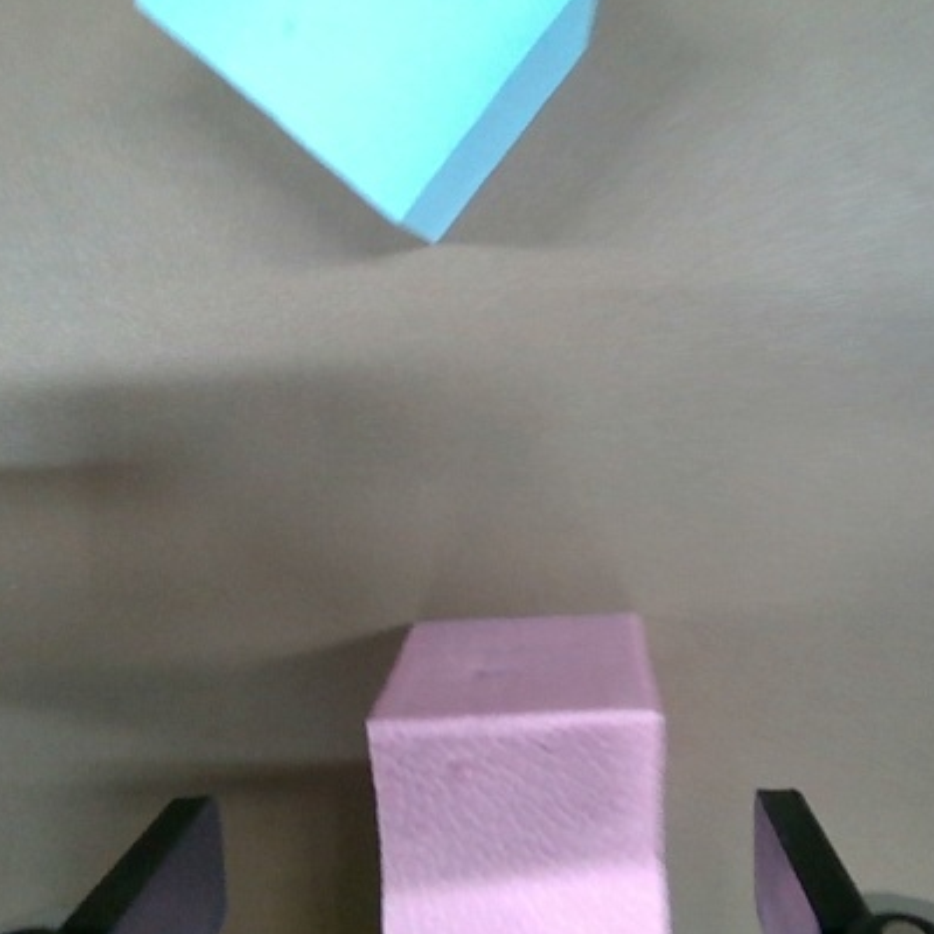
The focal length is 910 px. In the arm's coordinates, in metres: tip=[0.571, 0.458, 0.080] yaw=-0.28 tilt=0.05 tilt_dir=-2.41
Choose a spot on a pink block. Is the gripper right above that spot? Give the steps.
Pink block: at (514, 732)
Spot straight below the gripper: (495, 775)
Gap right in the image ≈ 0.004 m
Gap up in the image ≈ 0.008 m
Image right, in the arm's axes = (cos(yaw), sin(yaw)) = (cos(-0.28), sin(-0.28)) = (0.961, -0.276)
Image up, in the arm's axes = (-sin(yaw), cos(yaw)) = (0.276, 0.961)
Move = gap right × image right + gap up × image up = 0.004 × (0.961, -0.276) + 0.008 × (0.276, 0.961) = (0.006, 0.007) m
New position = tip + move = (0.571, 0.458) + (0.006, 0.007) = (0.577, 0.465) m
Length of the move = √(0.006² + 0.007²) = 0.009 m
Lined up (within 0.02 m)? 0.009 < 0.02, so yes
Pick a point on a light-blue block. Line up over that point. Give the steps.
Light-blue block: at (400, 43)
Spot straight below the gripper: (495, 775)
Gap right in the image ≈ -0.014 m
Gap up in the image ≈ 0.136 m
Image right, in the arm's axes = (cos(yaw), sin(yaw)) = (cos(-0.28), sin(-0.28)) = (0.961, -0.276)
Image up, in the arm's axes = (-sin(yaw), cos(yaw)) = (0.276, 0.961)
Move = gap right × image right + gap up × image up = -0.014 × (0.961, -0.276) + 0.136 × (0.276, 0.961) = (0.024, 0.135) m
New position = tip + move = (0.571, 0.458) + (0.024, 0.135) = (0.595, 0.593) m
Length of the move = √(0.024² + 0.135²) = 0.137 m
Already lined up (within 0.02 m)? 0.137 ≥ 0.02, so no
